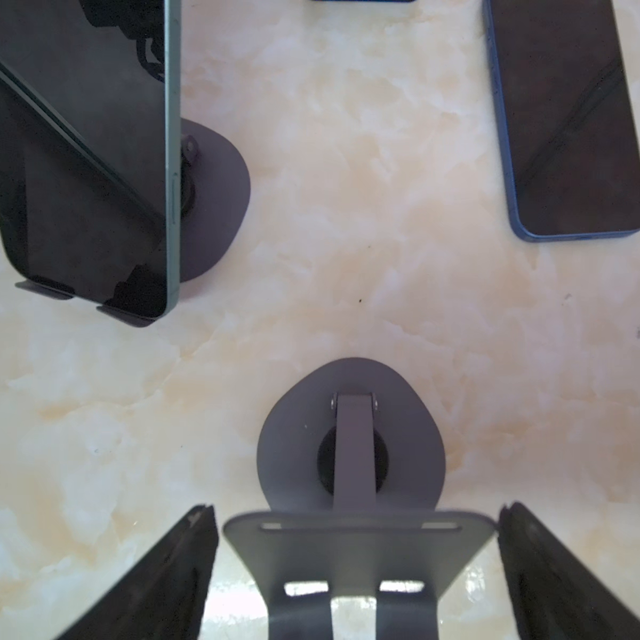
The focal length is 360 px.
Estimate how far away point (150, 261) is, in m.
0.139
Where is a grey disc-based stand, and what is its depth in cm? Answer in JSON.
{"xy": [364, 541], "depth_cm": 8.1}
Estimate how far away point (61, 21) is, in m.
0.105
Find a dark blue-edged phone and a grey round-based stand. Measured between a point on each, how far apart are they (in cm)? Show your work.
Dark blue-edged phone: pixel (566, 127), depth ≈ 19.0 cm
Grey round-based stand: pixel (210, 225), depth ≈ 18.2 cm
Gap in the image plane ≈ 19.2 cm
Depth gap = 19.0 - 18.2 = 0.8 cm
Distance = √(gap in the image plane² + depth gap²) = √(19.2² + 0.8²) = 19.2 cm
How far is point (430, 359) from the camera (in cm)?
17.6
